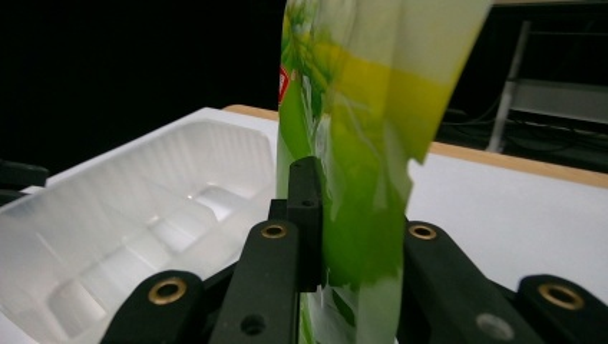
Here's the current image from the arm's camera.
> What's the camera depth reading for the point at (423, 241) in metres?
0.072 m
> What's the camera depth reading for the ribbed tray at (122, 237) in metres?
0.331 m
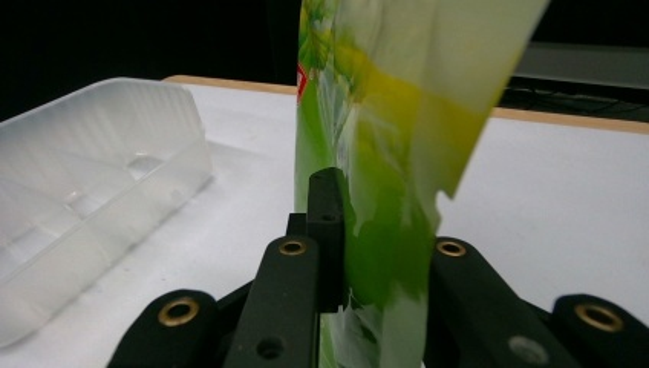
> What's the camera depth reading for the point at (603, 43) in metres?
1.329 m
> What's the camera depth reading for the point at (339, 244) in metres?
0.083 m
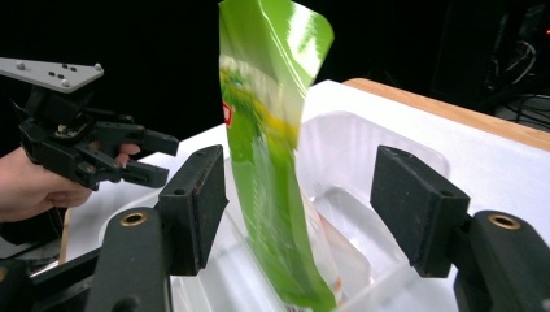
> What's the camera depth reading for the point at (531, 196) in metres?
0.260 m
> What's the camera depth reading for the tub at (350, 215) in metres?
0.284 m
